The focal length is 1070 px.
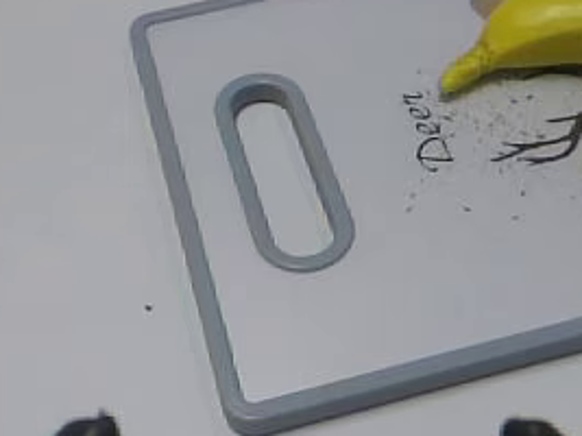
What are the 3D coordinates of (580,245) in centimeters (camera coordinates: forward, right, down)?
(41.0, 11.1, 1.0)

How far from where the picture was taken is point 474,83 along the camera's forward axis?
1.529 feet

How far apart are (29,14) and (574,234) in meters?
0.278

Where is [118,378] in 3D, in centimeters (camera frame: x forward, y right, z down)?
(39.1, -6.3, 5.9)

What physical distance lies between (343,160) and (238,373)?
4.25 inches

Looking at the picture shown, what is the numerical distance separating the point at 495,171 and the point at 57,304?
18.3cm

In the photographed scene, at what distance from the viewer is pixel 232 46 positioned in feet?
1.612

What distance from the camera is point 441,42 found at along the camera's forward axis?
1.588ft

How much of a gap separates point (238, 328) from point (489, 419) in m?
0.096

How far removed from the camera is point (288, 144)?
45.5cm

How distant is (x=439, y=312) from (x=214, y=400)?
0.088 m

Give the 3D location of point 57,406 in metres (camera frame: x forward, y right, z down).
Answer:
(0.385, -0.084, 0.068)

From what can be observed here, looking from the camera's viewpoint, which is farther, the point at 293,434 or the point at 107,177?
the point at 107,177

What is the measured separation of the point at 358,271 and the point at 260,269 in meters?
0.038

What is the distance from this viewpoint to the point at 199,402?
0.384 metres

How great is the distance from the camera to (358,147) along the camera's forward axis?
0.447 metres

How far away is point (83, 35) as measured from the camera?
0.506 meters

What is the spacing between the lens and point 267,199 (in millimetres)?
436

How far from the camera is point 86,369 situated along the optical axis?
39.4 centimetres

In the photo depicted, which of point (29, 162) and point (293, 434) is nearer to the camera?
point (293, 434)

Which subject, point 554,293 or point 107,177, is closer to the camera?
point 554,293
